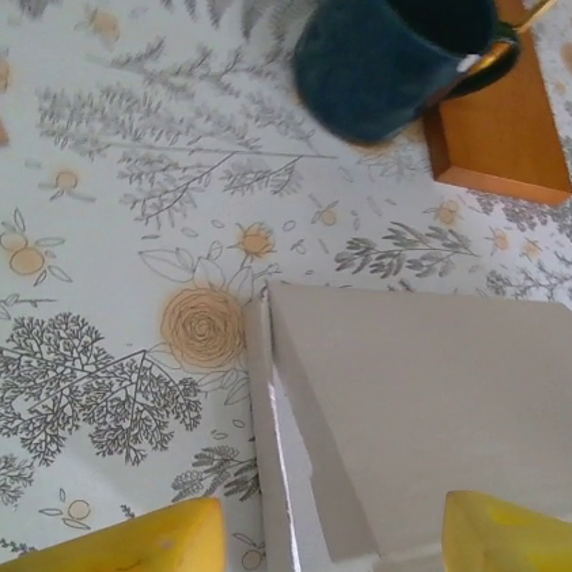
Say the robot moves its gripper 20 inches forward in the direction it's pointing. Would the fingertips end up past where they'd be level with the dark blue cup? Yes or no? -> yes
Which way should the gripper move sideways to get away from the dark blue cup, left or right? -> left
Do the jaws appear to the right of the paper box at (394, 400)? Yes or no? -> no
what vertical direction in the picture gets the gripper closer to the dark blue cup, down or up? -> up
Which direction in the image, down or up, should the dark blue cup be moved toward the paper box at (394, 400)? -> down
